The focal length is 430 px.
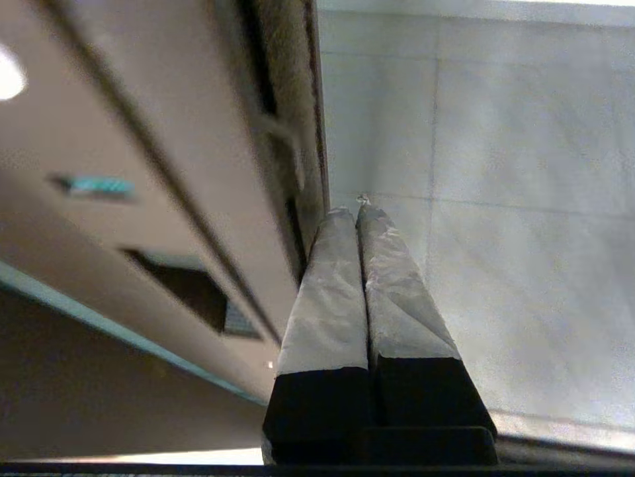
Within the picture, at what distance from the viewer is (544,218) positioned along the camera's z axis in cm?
124.7

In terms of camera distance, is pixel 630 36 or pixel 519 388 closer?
pixel 519 388

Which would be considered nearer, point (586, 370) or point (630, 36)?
point (586, 370)

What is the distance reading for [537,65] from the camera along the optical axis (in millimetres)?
1456

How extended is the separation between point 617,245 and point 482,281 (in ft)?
1.320

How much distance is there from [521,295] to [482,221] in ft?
0.764

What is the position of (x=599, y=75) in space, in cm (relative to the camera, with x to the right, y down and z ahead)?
(93.6, -53.9, 142.6)

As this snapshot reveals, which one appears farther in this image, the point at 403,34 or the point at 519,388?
the point at 403,34

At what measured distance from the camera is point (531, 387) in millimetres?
1068

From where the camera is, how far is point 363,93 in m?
1.440

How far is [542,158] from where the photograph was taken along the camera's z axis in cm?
132.2

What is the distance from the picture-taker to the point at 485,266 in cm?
120.0

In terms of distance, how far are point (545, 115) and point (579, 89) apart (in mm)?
165

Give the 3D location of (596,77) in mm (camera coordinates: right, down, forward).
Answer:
(924, -532, 1424)

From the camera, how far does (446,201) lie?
1281 mm

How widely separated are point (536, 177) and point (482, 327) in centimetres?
50.0

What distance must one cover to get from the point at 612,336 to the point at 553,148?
580mm

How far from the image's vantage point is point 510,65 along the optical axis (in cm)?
146.0

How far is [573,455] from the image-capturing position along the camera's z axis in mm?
986

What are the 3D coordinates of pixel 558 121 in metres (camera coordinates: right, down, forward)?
(0.766, -0.371, 1.367)

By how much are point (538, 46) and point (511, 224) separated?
69.4cm
